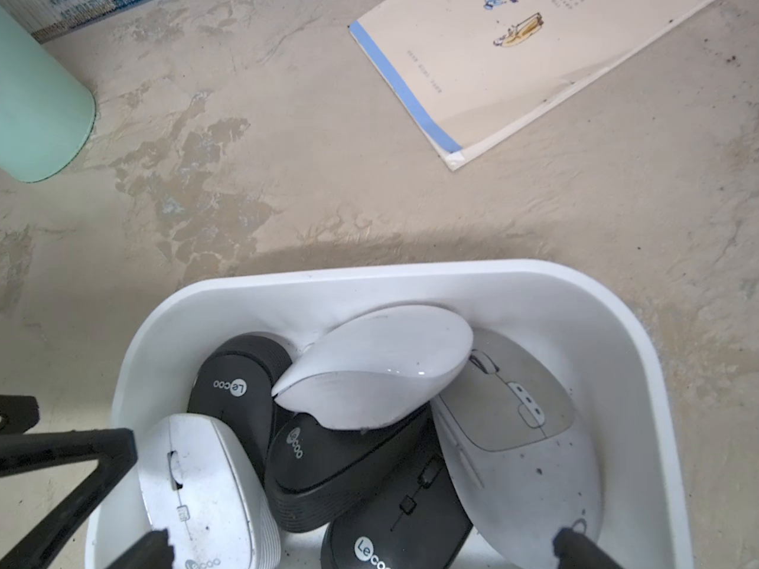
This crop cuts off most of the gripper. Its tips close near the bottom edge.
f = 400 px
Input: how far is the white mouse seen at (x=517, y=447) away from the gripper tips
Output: 9.9 cm
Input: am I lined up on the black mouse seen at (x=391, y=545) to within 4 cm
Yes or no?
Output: no
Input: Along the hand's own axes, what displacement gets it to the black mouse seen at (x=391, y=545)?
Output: 1.2 cm to the right, then 8.0 cm down, then 6.4 cm forward
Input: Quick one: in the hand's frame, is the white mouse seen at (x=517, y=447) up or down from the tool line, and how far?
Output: 2.9 cm down
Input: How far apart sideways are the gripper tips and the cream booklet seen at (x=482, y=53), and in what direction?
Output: 8.3 cm to the right
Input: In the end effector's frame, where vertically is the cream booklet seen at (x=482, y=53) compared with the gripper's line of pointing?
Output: 12.8 cm up
